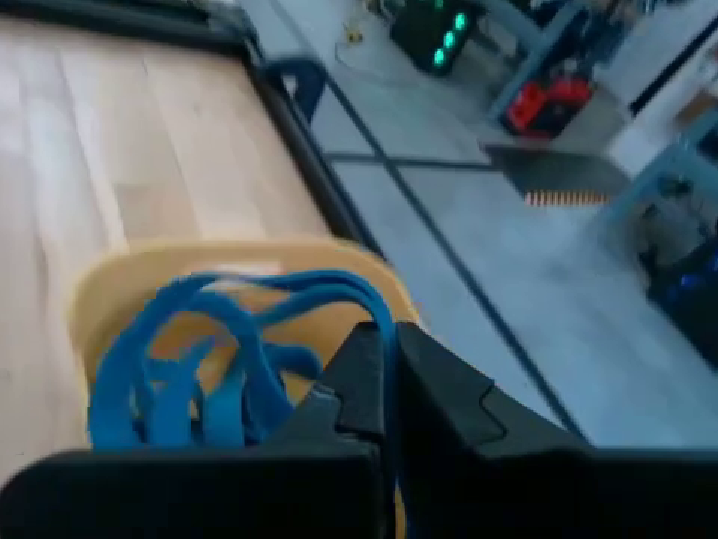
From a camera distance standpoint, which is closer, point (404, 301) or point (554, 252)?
point (404, 301)

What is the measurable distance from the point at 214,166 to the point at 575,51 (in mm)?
3227

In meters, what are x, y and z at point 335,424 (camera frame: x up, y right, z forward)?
(-0.020, -0.003, 0.063)

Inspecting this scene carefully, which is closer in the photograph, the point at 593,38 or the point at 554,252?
the point at 554,252

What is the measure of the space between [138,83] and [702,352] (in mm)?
2768

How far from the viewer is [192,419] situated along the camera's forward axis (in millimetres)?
188

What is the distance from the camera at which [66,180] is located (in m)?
0.29

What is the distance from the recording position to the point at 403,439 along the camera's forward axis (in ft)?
0.30

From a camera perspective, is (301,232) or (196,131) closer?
(301,232)

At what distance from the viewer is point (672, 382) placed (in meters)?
2.14

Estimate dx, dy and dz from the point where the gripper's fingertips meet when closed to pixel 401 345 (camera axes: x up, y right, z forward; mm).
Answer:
(4, 3, -18)

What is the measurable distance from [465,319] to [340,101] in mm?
1366

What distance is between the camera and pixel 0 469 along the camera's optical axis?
7.26 inches

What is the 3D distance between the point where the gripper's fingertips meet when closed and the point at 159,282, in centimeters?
12.8

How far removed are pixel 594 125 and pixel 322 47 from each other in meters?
2.46

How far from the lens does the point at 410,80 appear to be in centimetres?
313.2

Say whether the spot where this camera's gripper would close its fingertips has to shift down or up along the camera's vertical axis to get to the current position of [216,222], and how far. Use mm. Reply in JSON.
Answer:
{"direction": "up", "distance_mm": 50}

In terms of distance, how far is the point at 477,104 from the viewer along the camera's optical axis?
132.25 inches

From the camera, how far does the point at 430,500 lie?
0.08 m

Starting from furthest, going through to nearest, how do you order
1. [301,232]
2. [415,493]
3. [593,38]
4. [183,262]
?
1. [593,38]
2. [301,232]
3. [183,262]
4. [415,493]

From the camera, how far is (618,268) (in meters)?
2.63

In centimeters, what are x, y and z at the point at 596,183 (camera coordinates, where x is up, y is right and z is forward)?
(57.8, 159.0, 333.4)

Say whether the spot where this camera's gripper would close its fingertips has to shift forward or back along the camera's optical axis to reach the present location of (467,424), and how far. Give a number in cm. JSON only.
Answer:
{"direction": "back", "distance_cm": 4.6}

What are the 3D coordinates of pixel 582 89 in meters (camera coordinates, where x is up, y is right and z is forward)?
(1.145, 1.417, 3.138)

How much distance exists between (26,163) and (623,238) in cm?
317.4

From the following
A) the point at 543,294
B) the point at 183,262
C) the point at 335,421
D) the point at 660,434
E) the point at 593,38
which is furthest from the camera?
the point at 593,38

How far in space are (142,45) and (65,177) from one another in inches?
7.82
